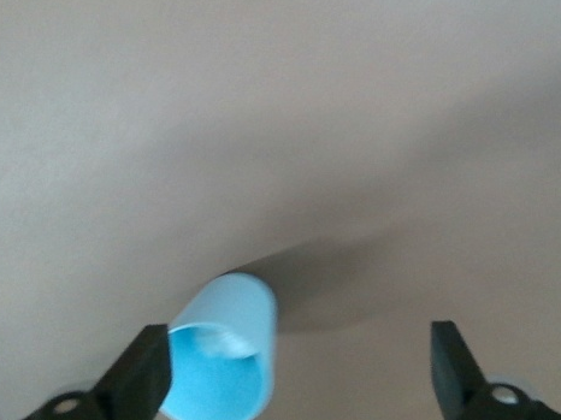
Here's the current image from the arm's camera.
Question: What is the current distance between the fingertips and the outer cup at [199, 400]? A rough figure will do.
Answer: About 17 cm

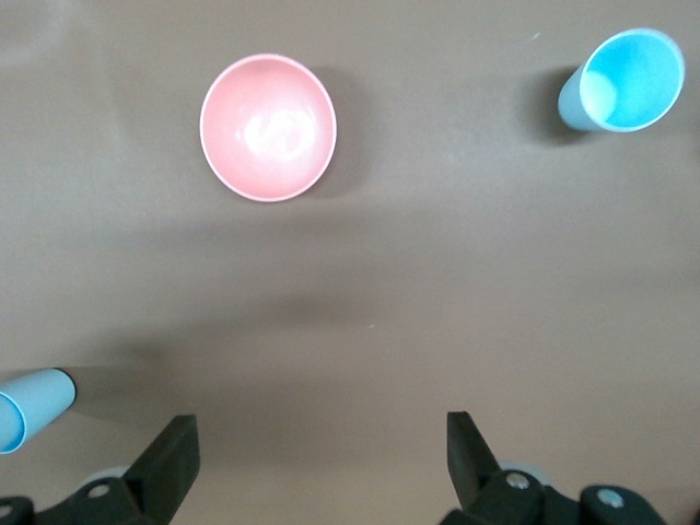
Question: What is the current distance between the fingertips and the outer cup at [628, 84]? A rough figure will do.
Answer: About 41 cm

